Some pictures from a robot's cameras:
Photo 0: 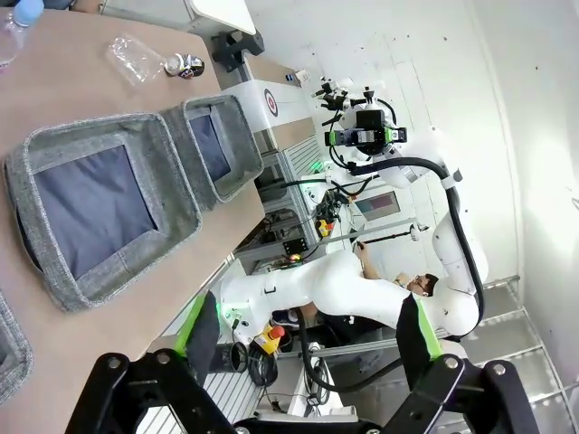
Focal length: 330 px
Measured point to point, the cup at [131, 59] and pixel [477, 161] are 3.35 metres apart.
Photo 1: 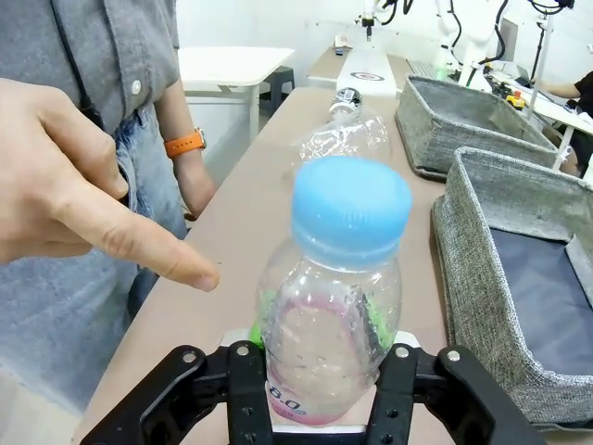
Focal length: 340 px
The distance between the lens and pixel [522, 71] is 1.98 metres.
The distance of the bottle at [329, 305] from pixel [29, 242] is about 0.14 metres.
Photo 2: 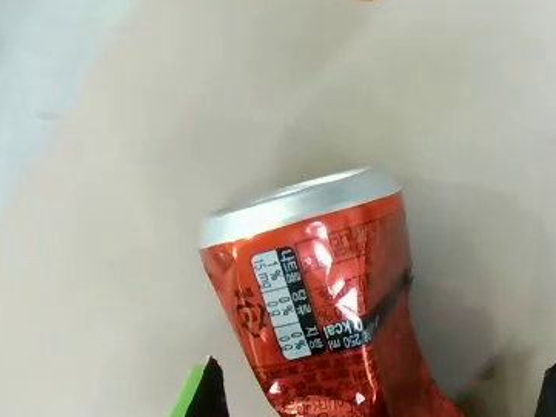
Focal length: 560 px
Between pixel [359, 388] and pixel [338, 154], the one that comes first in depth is pixel [359, 388].
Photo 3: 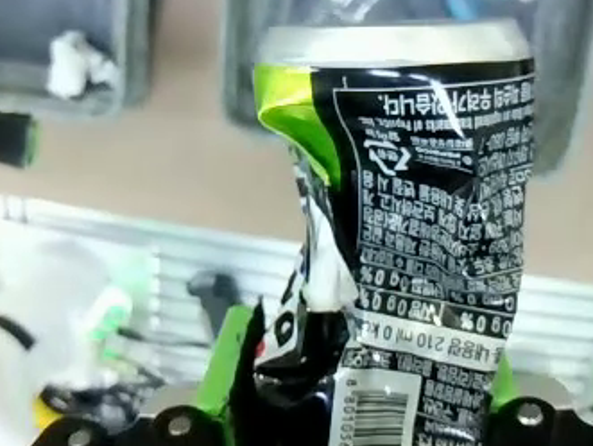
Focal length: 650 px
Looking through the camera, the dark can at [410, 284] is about 0.11 metres away.
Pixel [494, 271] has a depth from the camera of 0.10 metres.
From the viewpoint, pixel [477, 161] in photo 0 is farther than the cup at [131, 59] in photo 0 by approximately 2.46 metres.
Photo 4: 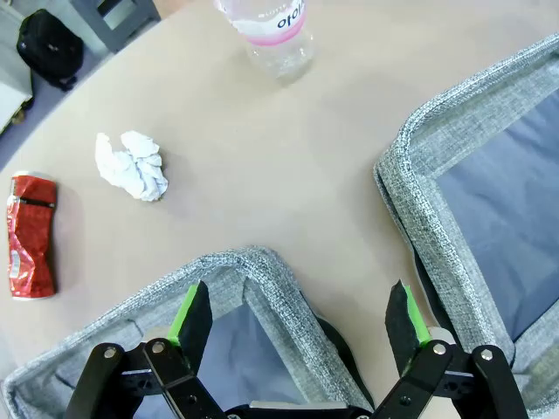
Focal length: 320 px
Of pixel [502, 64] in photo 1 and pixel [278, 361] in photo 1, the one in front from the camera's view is pixel [278, 361] in photo 1.
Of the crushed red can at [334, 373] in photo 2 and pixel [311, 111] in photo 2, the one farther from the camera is pixel [311, 111] in photo 2.
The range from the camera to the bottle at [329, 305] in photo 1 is 0.09 metres.
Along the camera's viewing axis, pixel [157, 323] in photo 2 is 0.19 metres out.
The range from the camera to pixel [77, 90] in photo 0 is 0.43 metres.
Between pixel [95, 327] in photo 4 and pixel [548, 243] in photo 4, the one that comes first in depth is pixel [95, 327] in photo 4.
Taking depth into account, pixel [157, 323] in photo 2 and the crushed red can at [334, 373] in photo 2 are 0.09 metres apart.
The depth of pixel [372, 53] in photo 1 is 2.31 metres.
